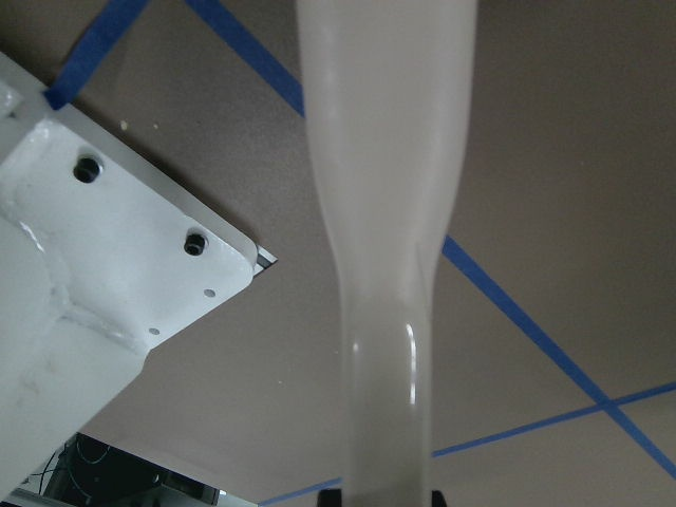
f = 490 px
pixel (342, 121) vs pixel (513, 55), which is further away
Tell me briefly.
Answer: The farther one is pixel (513, 55).
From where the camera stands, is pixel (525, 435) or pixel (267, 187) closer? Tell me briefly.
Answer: The closer one is pixel (267, 187).
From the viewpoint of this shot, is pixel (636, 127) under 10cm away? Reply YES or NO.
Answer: NO
